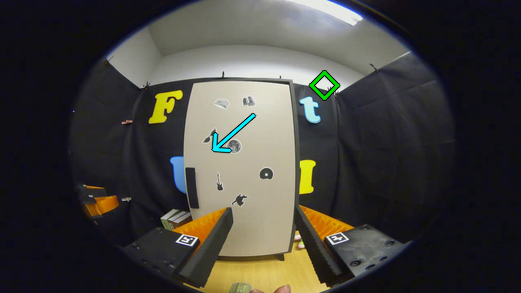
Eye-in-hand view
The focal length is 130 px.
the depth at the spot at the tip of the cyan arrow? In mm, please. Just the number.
391
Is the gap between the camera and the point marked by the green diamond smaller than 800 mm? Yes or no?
No.
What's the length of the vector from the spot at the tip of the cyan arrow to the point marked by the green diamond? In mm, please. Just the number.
1381
